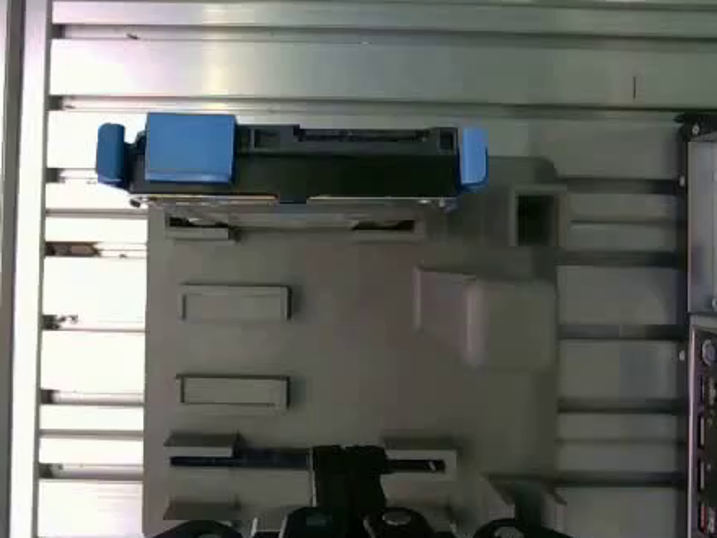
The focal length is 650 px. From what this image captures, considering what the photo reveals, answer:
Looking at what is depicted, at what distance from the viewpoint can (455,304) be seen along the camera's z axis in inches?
9.37

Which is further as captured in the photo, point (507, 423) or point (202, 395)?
point (507, 423)

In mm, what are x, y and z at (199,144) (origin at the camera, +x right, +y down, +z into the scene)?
(-47, -37, 187)

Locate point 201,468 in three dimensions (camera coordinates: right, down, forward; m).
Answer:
(-0.077, 0.097, 0.315)

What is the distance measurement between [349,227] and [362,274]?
0.03 metres

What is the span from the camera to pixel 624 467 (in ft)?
1.21

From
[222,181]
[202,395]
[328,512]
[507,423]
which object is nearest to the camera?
[328,512]

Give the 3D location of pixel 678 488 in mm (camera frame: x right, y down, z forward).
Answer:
(172, 118, 371)

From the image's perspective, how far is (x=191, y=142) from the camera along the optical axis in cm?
18.7

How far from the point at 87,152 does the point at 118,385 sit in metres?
0.13

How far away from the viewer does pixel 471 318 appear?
0.698 feet

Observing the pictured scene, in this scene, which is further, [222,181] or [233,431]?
[233,431]

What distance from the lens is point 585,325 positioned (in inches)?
14.31

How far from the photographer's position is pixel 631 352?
0.37 m

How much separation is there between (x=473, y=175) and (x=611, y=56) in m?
0.22

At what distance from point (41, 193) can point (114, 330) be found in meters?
0.09

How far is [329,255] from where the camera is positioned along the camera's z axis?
34.1 cm

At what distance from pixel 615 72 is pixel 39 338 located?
1.137ft

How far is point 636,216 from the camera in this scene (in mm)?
364

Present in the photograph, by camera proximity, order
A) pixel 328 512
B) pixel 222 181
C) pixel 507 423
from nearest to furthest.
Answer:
pixel 328 512
pixel 222 181
pixel 507 423

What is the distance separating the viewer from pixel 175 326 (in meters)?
0.34

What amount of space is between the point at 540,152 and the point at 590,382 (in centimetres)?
12.7
